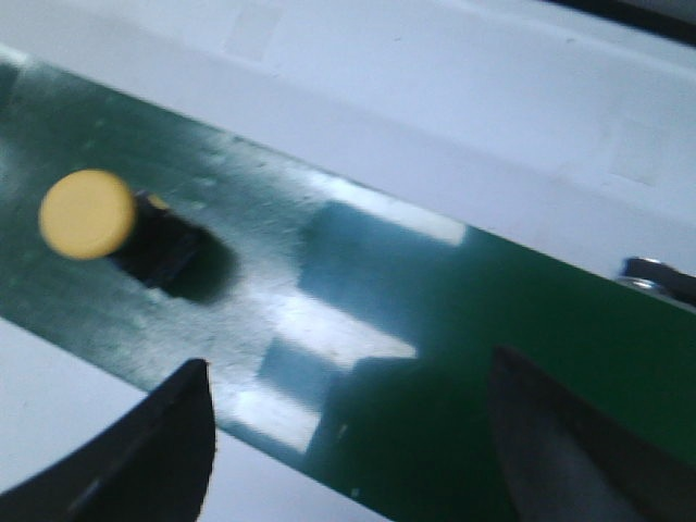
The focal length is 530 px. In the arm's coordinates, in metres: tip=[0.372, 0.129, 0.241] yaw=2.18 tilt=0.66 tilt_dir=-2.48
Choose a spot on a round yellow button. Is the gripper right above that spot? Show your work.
Round yellow button: at (88, 209)
Spot straight below the gripper: (370, 404)
Gap right in the image ≈ -0.112 m
Gap up in the image ≈ 0.078 m
Image right, in the arm's axes = (cos(yaw), sin(yaw)) = (cos(2.18), sin(2.18)) = (-0.572, 0.820)
Image up, in the arm's axes = (-sin(yaw), cos(yaw)) = (-0.820, -0.572)
Move = gap right × image right + gap up × image up = -0.112 × (-0.572, 0.820) + 0.078 × (-0.820, -0.572) = (0.000, -0.136) m
New position = tip + move = (0.372, 0.129) + (0.000, -0.136) = (0.372, -0.007) m
Length of the move = √(0.000² + (-0.136)²) = 0.136 m
Lined up (within 0.02 m)? 0.136 ≥ 0.02, so no
